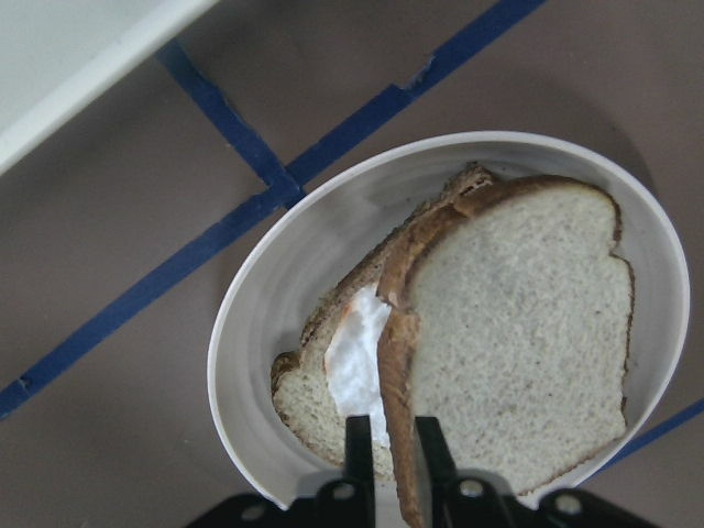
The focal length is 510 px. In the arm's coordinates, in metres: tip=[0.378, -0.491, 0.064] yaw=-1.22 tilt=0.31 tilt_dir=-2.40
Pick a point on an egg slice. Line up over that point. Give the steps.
Egg slice: at (341, 369)
Going straight down, the gripper lands at: (378, 399)
Offset right in the picture: about -0.011 m
Offset up in the picture: about -0.001 m
Picture right, in the arm's axes = (cos(yaw), sin(yaw)) = (cos(-1.22), sin(-1.22)) = (0.344, -0.939)
Picture up, in the arm's axes = (-sin(yaw), cos(yaw)) = (0.939, 0.344)
Move = offset right * picture right + offset up * picture up = -0.011 * (0.344, -0.939) + (-0.001) * (0.939, 0.344) = (-0.005, 0.010) m
Goal = tip + move = (0.378, -0.491) + (-0.005, 0.010) = (0.373, -0.481) m
Distance to move = sqrt((-0.005)^2 + 0.010^2) = 0.011 m
Lined up already (within 0.02 m)? 0.011 < 0.02, so yes
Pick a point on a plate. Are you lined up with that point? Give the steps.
Plate: at (259, 288)
Going straight down, the gripper lands at: (378, 399)
Offset right in the picture: about -0.039 m
Offset up in the picture: about 0.035 m
Picture right, in the arm's axes = (cos(yaw), sin(yaw)) = (cos(-1.22), sin(-1.22)) = (0.344, -0.939)
Picture up, in the arm's axes = (-sin(yaw), cos(yaw)) = (0.939, 0.344)
Move = offset right * picture right + offset up * picture up = -0.039 * (0.344, -0.939) + 0.035 * (0.939, 0.344) = (0.019, 0.049) m
Goal = tip + move = (0.378, -0.491) + (0.019, 0.049) = (0.397, -0.442) m
Distance to move = sqrt(0.019^2 + 0.049^2) = 0.053 m
Lined up (within 0.02 m)? 0.053 >= 0.02, so no
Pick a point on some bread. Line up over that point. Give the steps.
Bread: at (517, 330)
Going straight down, the gripper lands at: (378, 399)
Offset right in the picture: about 0.052 m
Offset up in the picture: about 0.020 m
Picture right, in the arm's axes = (cos(yaw), sin(yaw)) = (cos(-1.22), sin(-1.22)) = (0.344, -0.939)
Picture up, in the arm's axes = (-sin(yaw), cos(yaw)) = (0.939, 0.344)
Move = offset right * picture right + offset up * picture up = 0.052 * (0.344, -0.939) + 0.020 * (0.939, 0.344) = (0.037, -0.042) m
Goal = tip + move = (0.378, -0.491) + (0.037, -0.042) = (0.415, -0.533) m
Distance to move = sqrt(0.037^2 + (-0.042)^2) = 0.056 m
Lined up already (within 0.02 m)? 0.056 >= 0.02, so no
